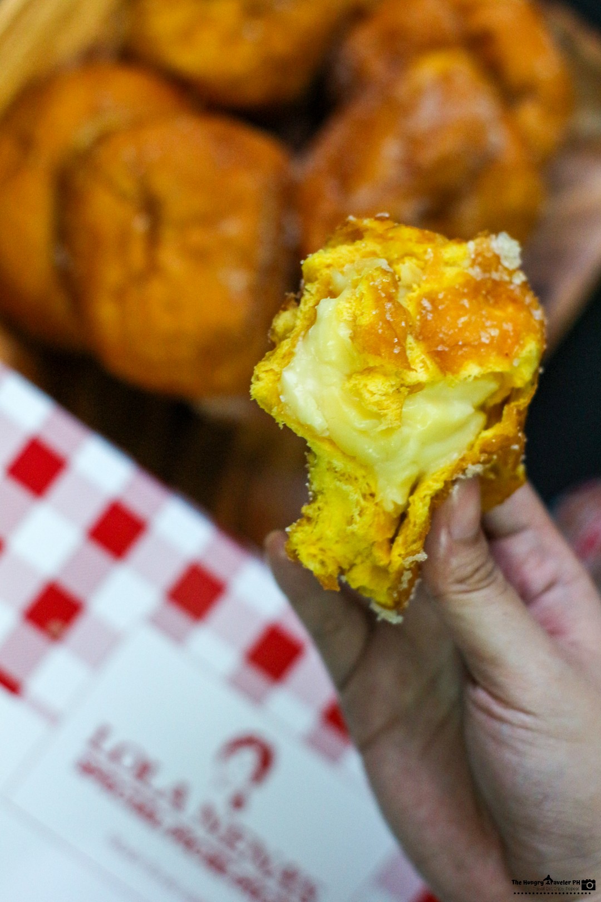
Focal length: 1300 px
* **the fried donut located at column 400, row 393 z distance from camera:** 288mm
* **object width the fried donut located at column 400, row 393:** 61mm
